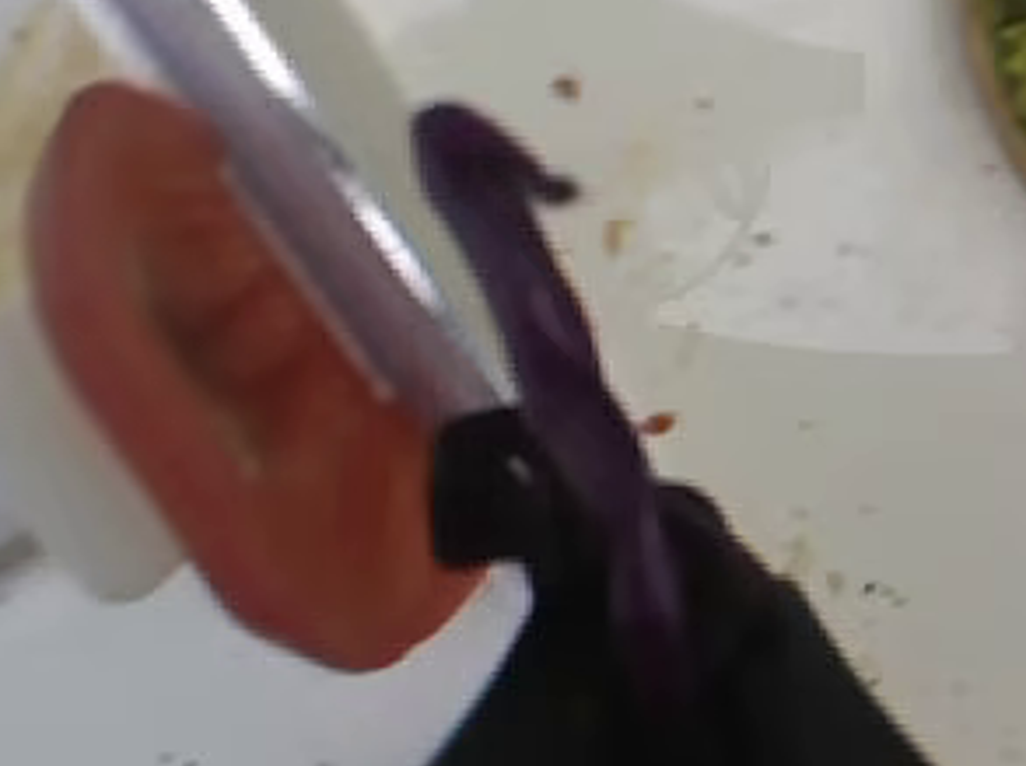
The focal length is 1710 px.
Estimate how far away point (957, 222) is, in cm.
26.5
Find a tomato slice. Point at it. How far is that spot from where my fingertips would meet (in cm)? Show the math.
Where the fingertips would meet: at (677, 704), depth ~ 12.1 cm
Tomato slice: at (288, 477), depth ~ 22.7 cm
Forward = object depth - fingertip depth = 22.7 - 12.1 = 10.6 cm
Right of the fingertips ~ -5.0 cm
Down from the fingertips ~ -0.6 cm
Straight-line distance = sqrt(forward**2 + right**2 + down**2) = sqrt(10.6**2 + (-5.0)**2 + (-0.6)**2) = 11.7 cm
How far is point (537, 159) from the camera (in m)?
0.258
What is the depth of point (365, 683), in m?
0.281
